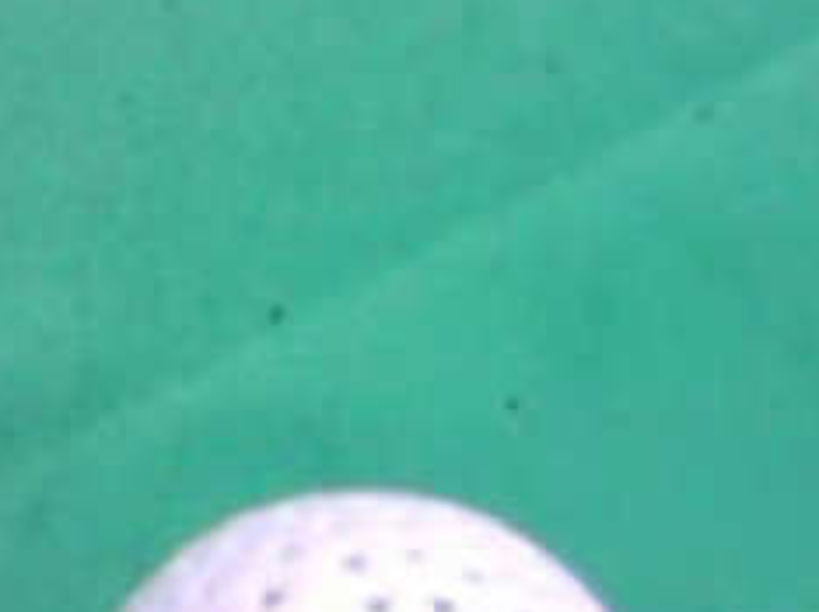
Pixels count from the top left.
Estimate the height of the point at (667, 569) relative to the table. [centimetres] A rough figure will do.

0

